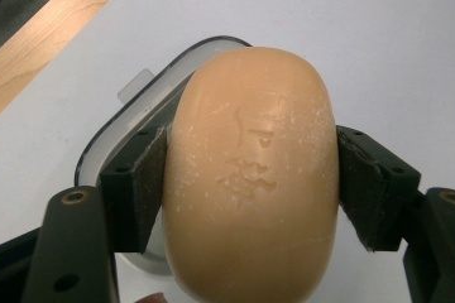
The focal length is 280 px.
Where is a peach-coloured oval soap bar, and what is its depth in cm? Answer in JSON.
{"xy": [250, 186], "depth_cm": 7.9}
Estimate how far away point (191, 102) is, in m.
0.093
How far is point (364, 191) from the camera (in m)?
0.082
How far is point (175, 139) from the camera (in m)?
0.093
